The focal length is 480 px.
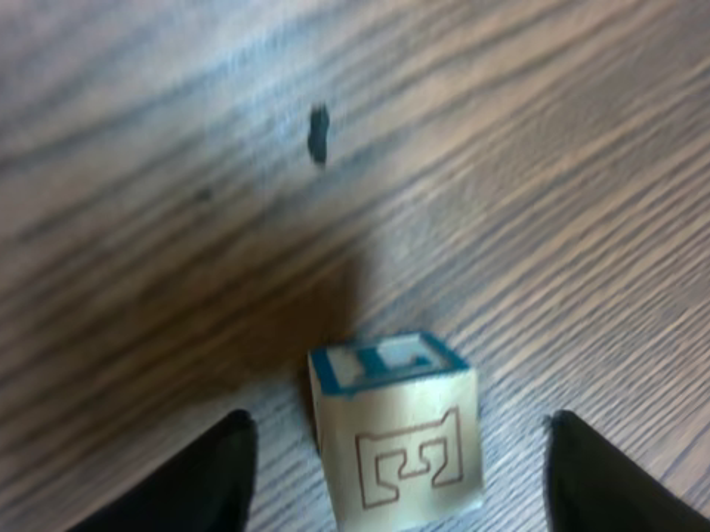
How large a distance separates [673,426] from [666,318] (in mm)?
35

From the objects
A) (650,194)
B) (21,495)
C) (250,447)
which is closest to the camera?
(250,447)

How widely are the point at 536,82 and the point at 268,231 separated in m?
0.076

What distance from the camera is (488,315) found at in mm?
123

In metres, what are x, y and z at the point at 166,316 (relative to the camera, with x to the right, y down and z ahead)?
(-0.041, 0.011, 0.108)

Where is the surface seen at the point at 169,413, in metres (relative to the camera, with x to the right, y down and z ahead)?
(-0.041, 0.033, 0.111)

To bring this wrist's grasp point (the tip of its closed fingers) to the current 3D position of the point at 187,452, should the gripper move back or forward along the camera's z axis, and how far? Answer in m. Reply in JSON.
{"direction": "back", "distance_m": 0.020}

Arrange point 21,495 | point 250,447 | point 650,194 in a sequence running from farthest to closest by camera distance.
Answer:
point 650,194 > point 21,495 > point 250,447

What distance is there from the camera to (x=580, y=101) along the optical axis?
0.120 meters

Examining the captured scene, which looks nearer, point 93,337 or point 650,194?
point 93,337

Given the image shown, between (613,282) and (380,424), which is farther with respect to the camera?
(613,282)

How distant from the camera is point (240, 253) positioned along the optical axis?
109 millimetres

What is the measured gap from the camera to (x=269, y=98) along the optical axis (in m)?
0.106

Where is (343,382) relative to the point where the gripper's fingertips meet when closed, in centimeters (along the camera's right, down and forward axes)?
(-0.9, -1.2, -0.2)

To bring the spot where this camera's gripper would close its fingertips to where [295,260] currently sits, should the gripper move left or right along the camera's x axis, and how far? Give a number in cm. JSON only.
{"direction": "left", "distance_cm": 2.0}

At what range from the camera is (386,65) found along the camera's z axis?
0.360 ft

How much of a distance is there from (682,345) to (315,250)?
0.113 meters

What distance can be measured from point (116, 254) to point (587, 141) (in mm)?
117

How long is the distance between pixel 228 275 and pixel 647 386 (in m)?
0.122

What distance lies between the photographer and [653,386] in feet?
0.446

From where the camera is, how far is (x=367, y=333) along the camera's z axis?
0.117m

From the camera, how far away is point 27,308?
0.337 ft

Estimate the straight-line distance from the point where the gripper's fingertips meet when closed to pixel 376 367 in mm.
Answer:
14

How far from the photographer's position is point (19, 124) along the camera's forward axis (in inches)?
3.87

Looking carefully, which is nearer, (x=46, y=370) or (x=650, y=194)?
(x=46, y=370)

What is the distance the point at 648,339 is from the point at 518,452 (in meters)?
0.051

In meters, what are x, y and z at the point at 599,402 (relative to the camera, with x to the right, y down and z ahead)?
(0.071, 0.040, 0.133)
